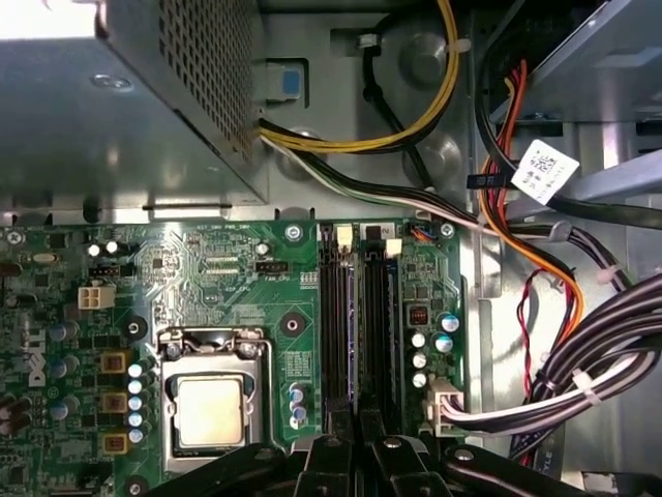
### Would the square silver processor socket be too wide to fit between fingers spread 6 cm apart?
[1] No
[2] Yes
1

### which way must the motherboard at 167,346 travel sideways to end up centred in the photo?
[1] right
[2] left
1

### What 3D move in camera directions (left/right, up/down, forward/back) takes the square silver processor socket at 208,419 to the position of the motherboard at 167,346?
[1] right by 2 cm / down by 3 cm / forward by 0 cm
[2] right by 2 cm / up by 3 cm / forward by 0 cm
[3] left by 2 cm / up by 3 cm / forward by 0 cm
[4] left by 2 cm / down by 3 cm / forward by 0 cm
3

